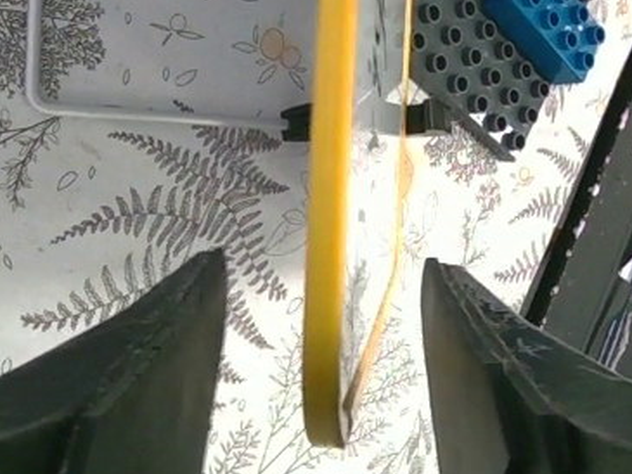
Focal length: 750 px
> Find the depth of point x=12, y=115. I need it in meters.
0.253
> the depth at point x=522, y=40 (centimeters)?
35.7
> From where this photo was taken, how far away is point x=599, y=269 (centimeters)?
43.2
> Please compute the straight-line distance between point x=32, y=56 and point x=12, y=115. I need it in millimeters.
21
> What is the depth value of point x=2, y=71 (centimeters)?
24.9
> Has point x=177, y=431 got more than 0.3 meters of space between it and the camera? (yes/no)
No.
